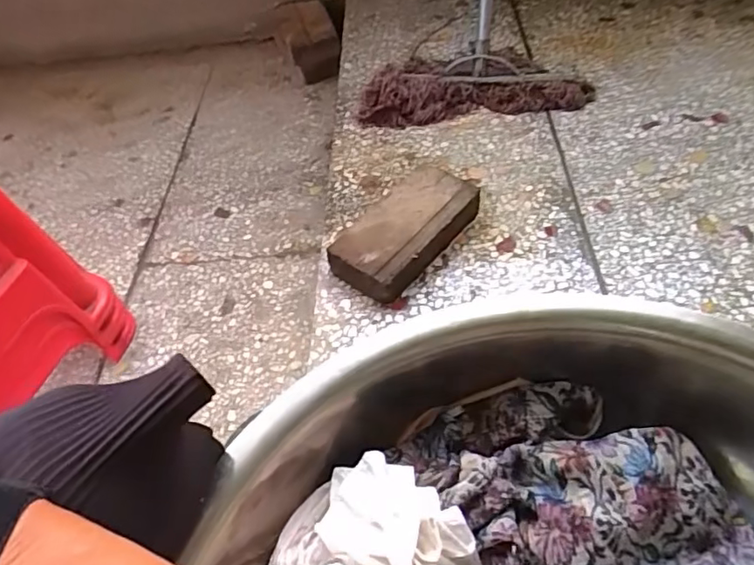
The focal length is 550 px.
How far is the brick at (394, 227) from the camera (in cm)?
76.7
